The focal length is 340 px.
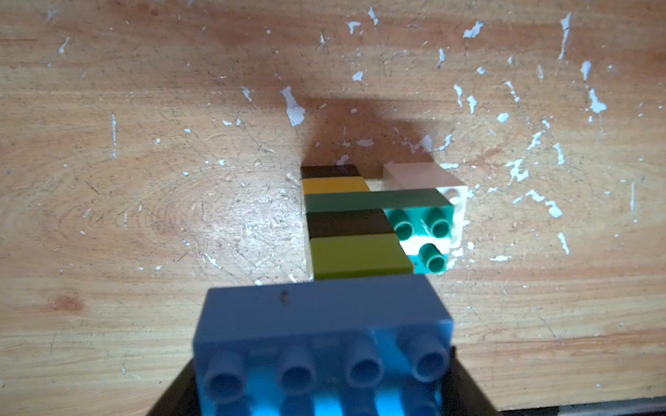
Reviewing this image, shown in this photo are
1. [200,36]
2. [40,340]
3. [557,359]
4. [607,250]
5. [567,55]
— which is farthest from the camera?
[557,359]

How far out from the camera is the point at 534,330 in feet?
0.868

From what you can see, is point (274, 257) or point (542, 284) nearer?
point (274, 257)

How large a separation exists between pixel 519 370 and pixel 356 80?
249mm

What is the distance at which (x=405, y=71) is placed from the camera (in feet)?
0.577

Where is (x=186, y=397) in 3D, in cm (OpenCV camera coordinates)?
(-3.6, 4.3, 8.3)

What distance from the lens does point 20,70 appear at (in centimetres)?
14.9

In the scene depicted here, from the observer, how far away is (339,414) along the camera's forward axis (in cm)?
8.8

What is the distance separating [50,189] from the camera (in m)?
0.172

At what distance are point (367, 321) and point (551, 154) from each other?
18.5 centimetres

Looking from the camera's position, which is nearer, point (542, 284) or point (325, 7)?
point (325, 7)

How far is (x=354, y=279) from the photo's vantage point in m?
0.095

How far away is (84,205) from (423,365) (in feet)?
0.613

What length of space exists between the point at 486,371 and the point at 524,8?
239 millimetres

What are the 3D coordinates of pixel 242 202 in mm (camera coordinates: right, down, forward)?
(-52, -4, 191)

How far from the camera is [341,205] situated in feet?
0.472

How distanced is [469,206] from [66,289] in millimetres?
247

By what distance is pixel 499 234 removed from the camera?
8.88 inches

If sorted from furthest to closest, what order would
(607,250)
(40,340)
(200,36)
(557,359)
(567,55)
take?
(557,359)
(607,250)
(40,340)
(567,55)
(200,36)

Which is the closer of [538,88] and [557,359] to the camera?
[538,88]

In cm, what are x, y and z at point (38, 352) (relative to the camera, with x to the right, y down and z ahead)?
(-18.5, 8.5, 21.0)

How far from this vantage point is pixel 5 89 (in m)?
0.151

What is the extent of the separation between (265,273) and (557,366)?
245mm
